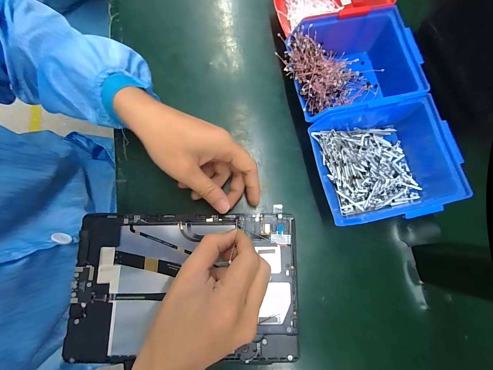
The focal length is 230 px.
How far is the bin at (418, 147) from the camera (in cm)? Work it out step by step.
Opposite edges: (320, 180), (457, 145)
Actual size ≈ 16.9 cm
Size in the image = √((457 - 320)² + (180 - 145)²) = 141 px
Depth = focal length × actual size / size in the image = 230 × 16.9 / 141 = 27.6 cm
